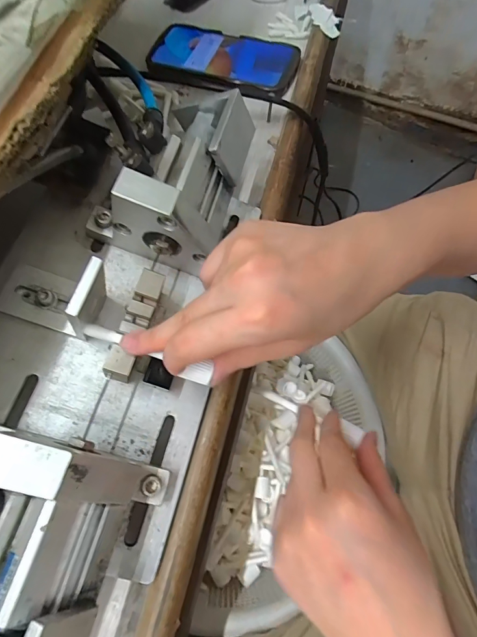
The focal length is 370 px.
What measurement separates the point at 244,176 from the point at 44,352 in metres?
0.24

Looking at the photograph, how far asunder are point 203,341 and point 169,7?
0.52m

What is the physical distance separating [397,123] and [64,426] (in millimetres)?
1574

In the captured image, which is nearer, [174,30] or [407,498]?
[407,498]

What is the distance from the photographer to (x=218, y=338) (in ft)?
0.57

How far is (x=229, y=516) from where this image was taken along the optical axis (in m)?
0.42

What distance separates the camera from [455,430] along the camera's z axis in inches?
14.53

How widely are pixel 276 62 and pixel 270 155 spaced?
0.13 m

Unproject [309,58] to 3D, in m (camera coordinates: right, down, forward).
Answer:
(0.082, -0.300, 0.416)

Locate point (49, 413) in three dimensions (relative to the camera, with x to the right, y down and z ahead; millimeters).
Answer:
(-118, 59, 233)

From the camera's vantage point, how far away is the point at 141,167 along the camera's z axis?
0.23 meters

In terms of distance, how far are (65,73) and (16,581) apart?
24.9 centimetres

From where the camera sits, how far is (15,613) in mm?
156

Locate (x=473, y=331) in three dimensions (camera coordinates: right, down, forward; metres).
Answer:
(0.256, 0.013, 0.405)

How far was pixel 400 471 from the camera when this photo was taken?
0.40 meters

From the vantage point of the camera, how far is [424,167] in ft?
4.37

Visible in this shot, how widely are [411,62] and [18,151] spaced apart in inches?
55.85

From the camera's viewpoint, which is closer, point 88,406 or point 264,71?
point 88,406

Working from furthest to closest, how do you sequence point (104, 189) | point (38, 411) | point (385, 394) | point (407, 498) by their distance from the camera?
point (385, 394) → point (407, 498) → point (104, 189) → point (38, 411)

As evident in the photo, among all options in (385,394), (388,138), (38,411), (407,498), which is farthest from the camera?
(388,138)

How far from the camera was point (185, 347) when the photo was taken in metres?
0.18

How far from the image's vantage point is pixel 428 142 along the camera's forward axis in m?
1.33

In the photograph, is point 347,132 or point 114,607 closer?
point 114,607
